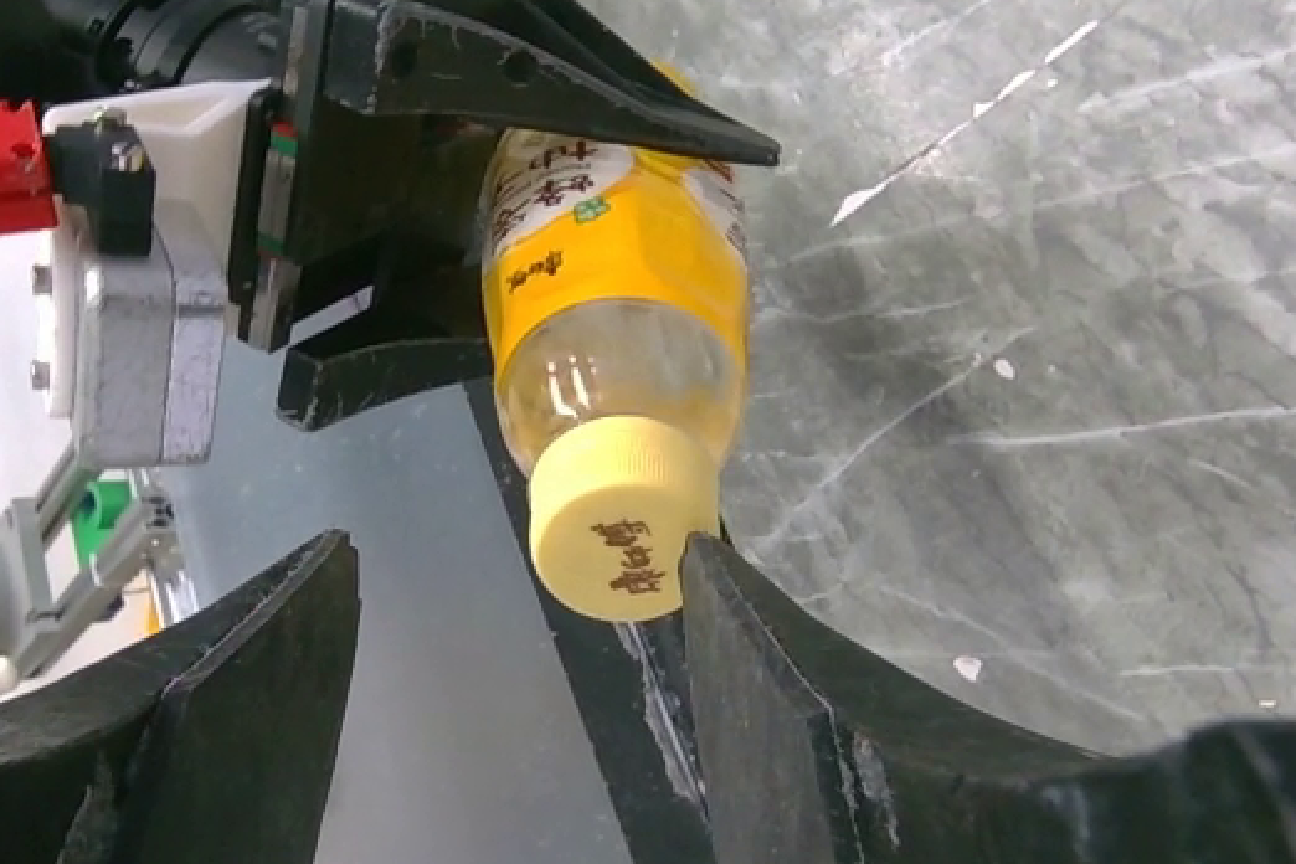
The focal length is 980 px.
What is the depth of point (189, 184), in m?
0.197
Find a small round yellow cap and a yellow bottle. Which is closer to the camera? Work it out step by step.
Small round yellow cap: pixel (621, 485), depth ~ 14.4 cm
Yellow bottle: pixel (616, 254), depth ~ 19.4 cm
Depths: 14.4 < 19.4
Closer: small round yellow cap
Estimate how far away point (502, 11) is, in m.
0.242
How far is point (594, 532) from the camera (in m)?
0.149
